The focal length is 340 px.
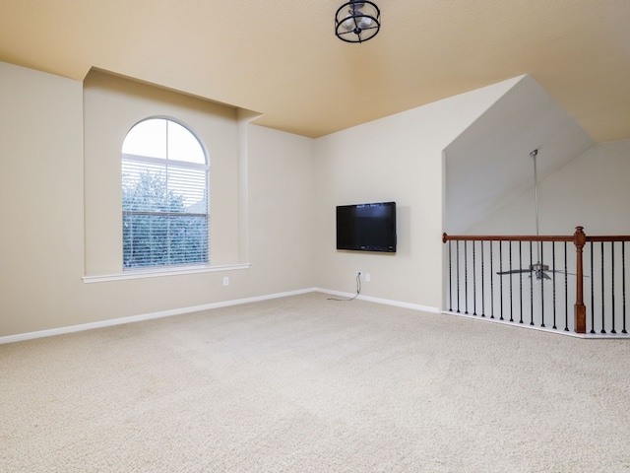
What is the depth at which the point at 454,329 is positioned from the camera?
11.8ft

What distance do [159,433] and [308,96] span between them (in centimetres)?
364

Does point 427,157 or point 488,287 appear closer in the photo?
point 427,157

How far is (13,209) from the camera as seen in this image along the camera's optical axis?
3.28m

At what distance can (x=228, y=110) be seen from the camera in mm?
5176

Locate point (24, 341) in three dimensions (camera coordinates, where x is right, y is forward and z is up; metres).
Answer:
(-2.86, 3.30, -1.03)

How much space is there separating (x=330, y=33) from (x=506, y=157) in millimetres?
3457

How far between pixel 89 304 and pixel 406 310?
378 cm

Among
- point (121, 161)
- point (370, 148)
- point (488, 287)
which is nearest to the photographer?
point (121, 161)

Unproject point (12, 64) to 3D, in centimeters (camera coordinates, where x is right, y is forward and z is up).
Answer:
(-294, 326, 167)

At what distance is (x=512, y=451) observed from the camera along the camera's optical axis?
1594 mm

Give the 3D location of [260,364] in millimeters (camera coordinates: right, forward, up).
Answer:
(-439, 2699, -1024)

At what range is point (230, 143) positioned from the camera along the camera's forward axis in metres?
5.20

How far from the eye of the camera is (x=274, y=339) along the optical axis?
3.32m

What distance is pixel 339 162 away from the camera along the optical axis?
5.55 metres

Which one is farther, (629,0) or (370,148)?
(370,148)

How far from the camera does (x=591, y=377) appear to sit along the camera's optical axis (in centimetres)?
237

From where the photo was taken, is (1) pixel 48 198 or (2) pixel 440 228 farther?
(2) pixel 440 228

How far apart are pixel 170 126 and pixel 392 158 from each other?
3.10 metres

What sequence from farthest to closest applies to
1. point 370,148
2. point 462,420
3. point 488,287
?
point 488,287 > point 370,148 > point 462,420

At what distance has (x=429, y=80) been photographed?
3.61 metres

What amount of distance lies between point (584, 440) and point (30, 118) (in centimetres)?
502

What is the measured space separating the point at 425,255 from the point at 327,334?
1.80 metres
